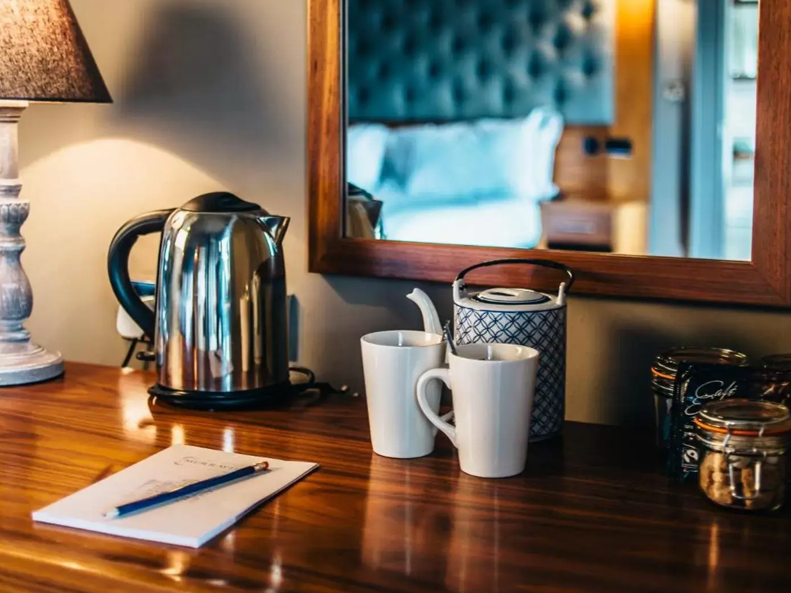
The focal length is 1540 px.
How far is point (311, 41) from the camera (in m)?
1.64
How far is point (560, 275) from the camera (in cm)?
154.7
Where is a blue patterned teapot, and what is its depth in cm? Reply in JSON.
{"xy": [523, 329], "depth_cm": 143.9}
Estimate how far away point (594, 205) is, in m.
1.52
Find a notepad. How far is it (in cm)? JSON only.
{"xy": [182, 512], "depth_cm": 127.0}
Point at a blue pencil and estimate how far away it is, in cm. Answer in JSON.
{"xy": [185, 490], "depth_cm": 130.4}
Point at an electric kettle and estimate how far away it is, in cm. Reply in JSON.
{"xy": [211, 302], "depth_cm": 152.7}
